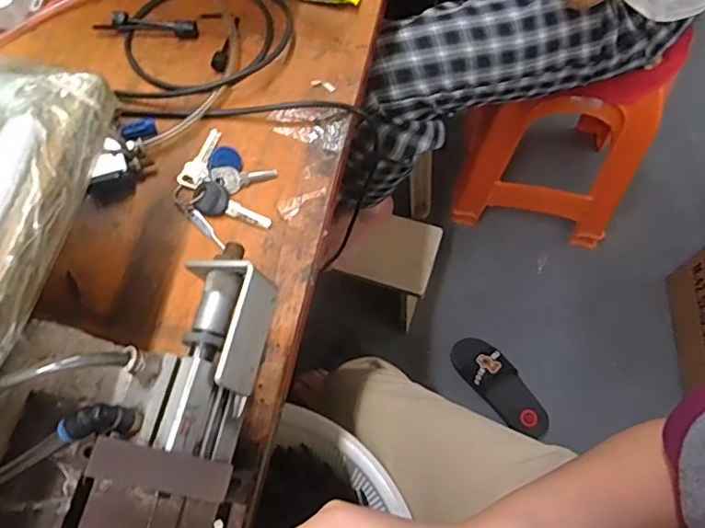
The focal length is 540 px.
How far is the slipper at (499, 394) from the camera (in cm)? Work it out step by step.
Opposite edges: (458, 341), (545, 434)
Actual span across the view ≈ 25.7 cm
Apparent span = √((545 - 458)² + (434 - 341)²) = 127 px
Depth = focal length · actual span / apparent span = 540 · 25.7 / 127 = 109.3 cm
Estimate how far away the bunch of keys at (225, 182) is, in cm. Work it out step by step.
Opposite edges: (187, 161), (271, 226)
Actual span across the view ≈ 9.0 cm
Apparent span = √((271 - 187)² + (226 - 161)²) = 106 px
Depth = focal length · actual span / apparent span = 540 · 9.0 / 106 = 45.8 cm
